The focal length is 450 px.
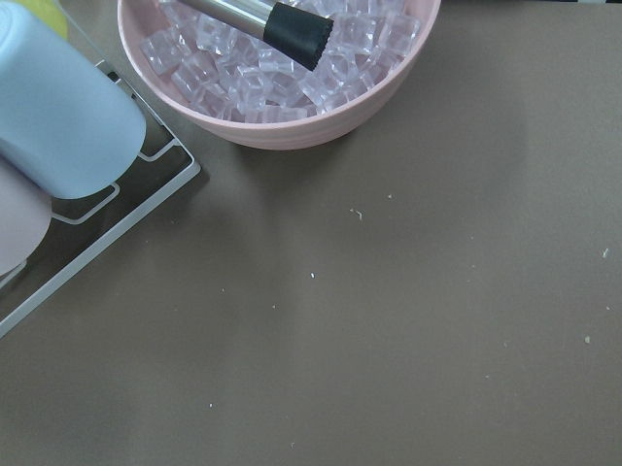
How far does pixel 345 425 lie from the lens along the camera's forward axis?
289 mm

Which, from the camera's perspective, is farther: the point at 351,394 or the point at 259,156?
the point at 259,156

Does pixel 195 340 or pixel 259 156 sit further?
pixel 259 156

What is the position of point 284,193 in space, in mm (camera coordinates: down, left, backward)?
(-31, 20, -337)

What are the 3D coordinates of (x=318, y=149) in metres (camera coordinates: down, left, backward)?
(-0.066, -0.005, -0.344)

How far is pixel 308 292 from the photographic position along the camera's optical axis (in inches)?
12.41

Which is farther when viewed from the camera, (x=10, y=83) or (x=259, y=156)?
(x=259, y=156)

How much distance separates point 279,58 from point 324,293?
16.2 cm

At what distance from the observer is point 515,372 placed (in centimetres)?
28.6

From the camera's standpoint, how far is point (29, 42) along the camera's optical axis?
20.2 cm

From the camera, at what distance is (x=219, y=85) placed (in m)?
0.305

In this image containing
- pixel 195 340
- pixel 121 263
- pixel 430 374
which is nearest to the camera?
pixel 430 374

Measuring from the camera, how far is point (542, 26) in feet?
1.150

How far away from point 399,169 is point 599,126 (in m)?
0.145

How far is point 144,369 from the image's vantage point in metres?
0.314

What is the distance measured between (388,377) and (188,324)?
5.60 inches

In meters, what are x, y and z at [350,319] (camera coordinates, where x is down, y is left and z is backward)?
(0.057, -0.026, -0.307)

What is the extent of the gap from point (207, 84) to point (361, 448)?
0.846 feet

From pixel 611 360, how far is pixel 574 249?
7.3 cm

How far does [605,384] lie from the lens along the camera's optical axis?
0.914 ft

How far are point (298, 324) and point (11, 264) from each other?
0.577ft

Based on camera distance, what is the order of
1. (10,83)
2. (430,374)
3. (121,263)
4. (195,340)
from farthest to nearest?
(121,263), (195,340), (430,374), (10,83)

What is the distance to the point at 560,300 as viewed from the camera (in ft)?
0.967
